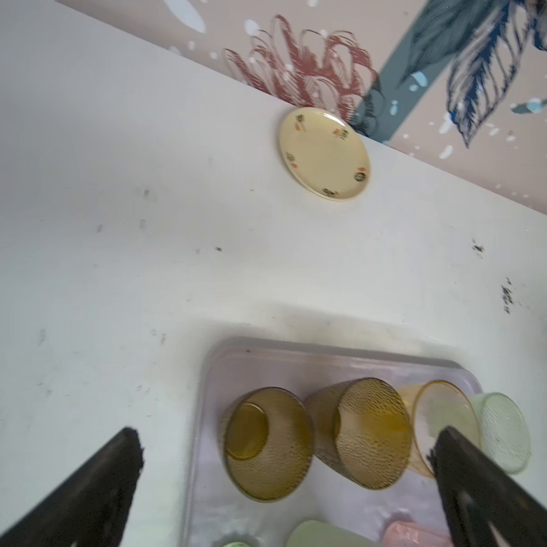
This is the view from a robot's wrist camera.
Find the left/right offset of the tray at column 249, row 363 relative to the tips of the gripper. (in cm) No need to be exact. Say it as you would aloud.
Answer: four centimetres left
Find the left/right offset of the cream plate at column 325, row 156 relative to the tips of the gripper. (in cm) No need to be exact. Say it as you would aloud.
Answer: six centimetres right
What's the depth to the tray, in cm? No need to be exact. Say it as you would aloud.
Answer: thirty-two centimetres
Which vertical way does the arm shift, in its camera's picture, to aim straight at the cream plate?
Answer: up
How far must I push the gripper forward so the fingertips line up with the cream plate, in cm? No need to be exact. Say it as you would aloud.
Answer: forty-three centimetres
